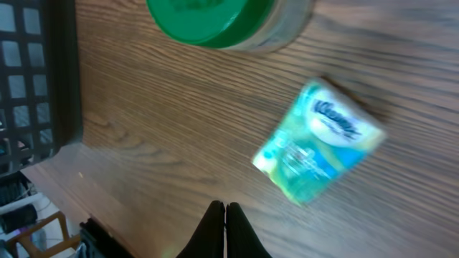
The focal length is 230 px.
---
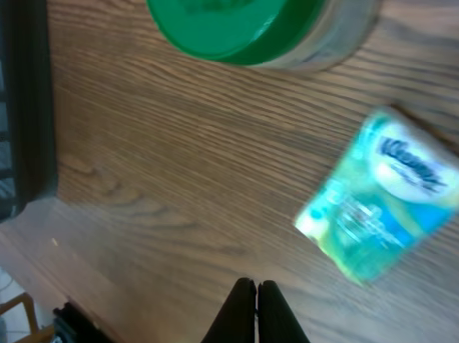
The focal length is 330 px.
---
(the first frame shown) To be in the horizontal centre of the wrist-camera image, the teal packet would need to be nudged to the left.
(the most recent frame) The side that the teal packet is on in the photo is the right.
